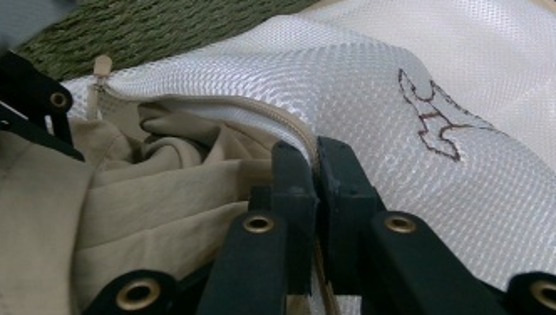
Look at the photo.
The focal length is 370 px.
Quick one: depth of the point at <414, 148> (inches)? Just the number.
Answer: 7.1
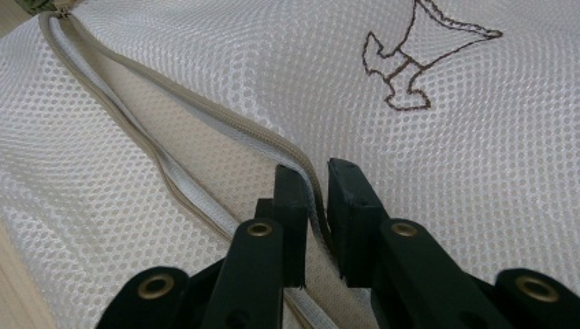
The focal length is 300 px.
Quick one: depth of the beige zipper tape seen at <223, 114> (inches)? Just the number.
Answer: 4.6
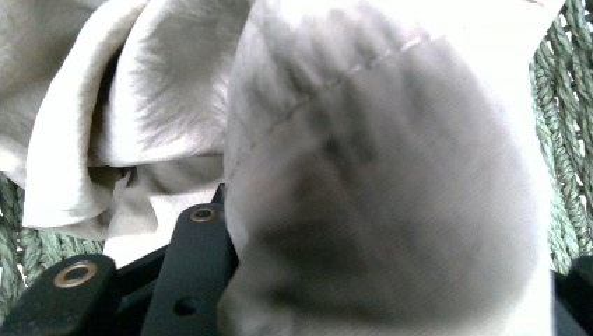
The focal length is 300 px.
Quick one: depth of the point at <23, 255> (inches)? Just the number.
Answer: 5.0
